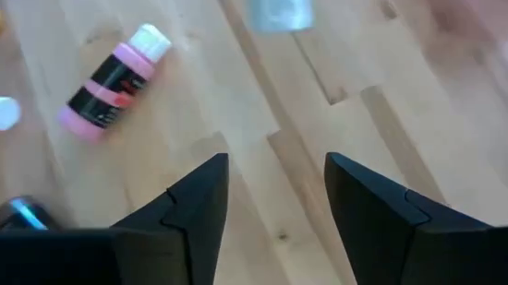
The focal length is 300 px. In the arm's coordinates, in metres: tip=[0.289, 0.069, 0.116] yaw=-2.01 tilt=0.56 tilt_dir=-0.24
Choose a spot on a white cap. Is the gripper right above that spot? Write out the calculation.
White cap: pixel (280, 2)
Going straight down, the gripper lands at: (289, 171)
Gap right in the picture: about 0.000 m
Gap up in the picture: about 0.061 m
Picture right, in the arm's axes = (cos(yaw), sin(yaw)) = (cos(-2.01), sin(-2.01)) = (-0.425, -0.905)
Picture up, in the arm's axes = (-sin(yaw), cos(yaw)) = (0.905, -0.425)
Move = gap right * picture right + gap up * picture up = 0.000 * (-0.425, -0.905) + 0.061 * (0.905, -0.425) = (0.055, -0.026) m
Goal = tip + move = (0.289, 0.069) + (0.055, -0.026) = (0.344, 0.043) m
Distance to move = sqrt(0.055^2 + (-0.026)^2) = 0.061 m
Lined up (within 0.02 m)? 0.061 >= 0.02, so no
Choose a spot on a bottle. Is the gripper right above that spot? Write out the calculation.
Bottle: pixel (93, 109)
Going straight down, the gripper lands at: (289, 171)
Gap right in the picture: about -0.141 m
Gap up in the picture: about 0.044 m
Picture right, in the arm's axes = (cos(yaw), sin(yaw)) = (cos(-2.01), sin(-2.01)) = (-0.425, -0.905)
Picture up, in the arm's axes = (-sin(yaw), cos(yaw)) = (0.905, -0.425)
Move = gap right * picture right + gap up * picture up = -0.141 * (-0.425, -0.905) + 0.044 * (0.905, -0.425) = (0.100, 0.109) m
Goal = tip + move = (0.289, 0.069) + (0.100, 0.109) = (0.389, 0.178) m
Distance to move = sqrt(0.100^2 + 0.109^2) = 0.148 m
Lined up (within 0.02 m)? 0.148 >= 0.02, so no
